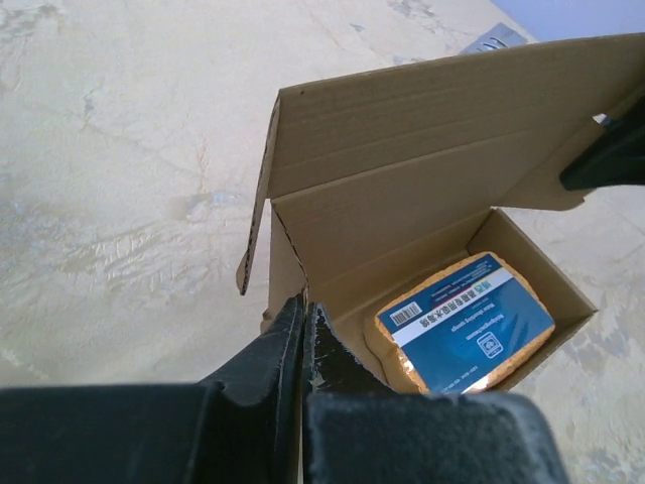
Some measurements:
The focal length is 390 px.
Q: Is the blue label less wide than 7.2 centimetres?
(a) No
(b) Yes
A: (b) Yes
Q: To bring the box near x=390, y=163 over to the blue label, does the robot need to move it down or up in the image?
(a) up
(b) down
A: (b) down
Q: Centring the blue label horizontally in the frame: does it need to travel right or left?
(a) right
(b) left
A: (b) left
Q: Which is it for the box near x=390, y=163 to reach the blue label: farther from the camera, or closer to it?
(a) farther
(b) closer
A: (a) farther
